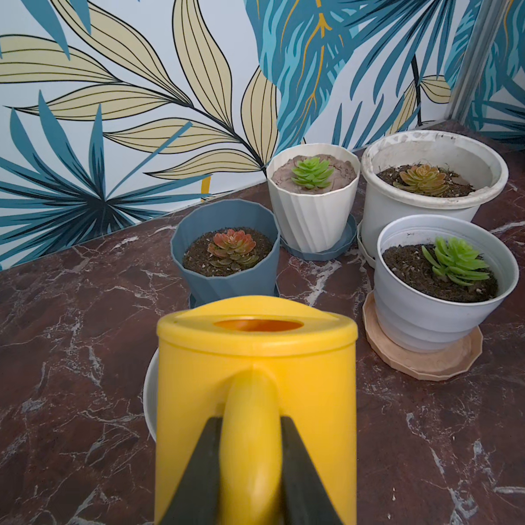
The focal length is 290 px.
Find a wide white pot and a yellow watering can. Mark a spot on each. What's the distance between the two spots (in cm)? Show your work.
Wide white pot: at (421, 321), depth: about 30.3 cm
Yellow watering can: at (255, 449), depth: about 7.1 cm
Gap in the image plane: about 17.8 cm
Depth gap = 30.3 - 7.1 = 23.2 cm
Distance = sqrt(gap in the image plane^2 + depth gap^2) = sqrt(17.8^2 + 23.2^2) = 29.2 cm
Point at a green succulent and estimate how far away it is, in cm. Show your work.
Position in the image: (311, 170)
Opposite edges: (294, 168), (328, 177)
Size in the image = sqrt((328 - 294)^2 + (177 - 168)^2) = 35 px
Actual size: about 5.3 cm
Depth = focal length * actual size / size in the image = 290 * 5.3 / 35 = 43.9 cm
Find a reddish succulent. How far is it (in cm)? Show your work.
Position in the image: (232, 245)
Opposite edges: (211, 254), (255, 245)
Size in the image = sqrt((255 - 211)^2 + (254 - 245)^2) = 45 px
Actual size: about 5.6 cm
Depth = focal length * actual size / size in the image = 290 * 5.6 / 45 = 36.1 cm
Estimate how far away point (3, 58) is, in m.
0.411
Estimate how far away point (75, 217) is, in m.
0.578
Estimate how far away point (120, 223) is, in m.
0.622
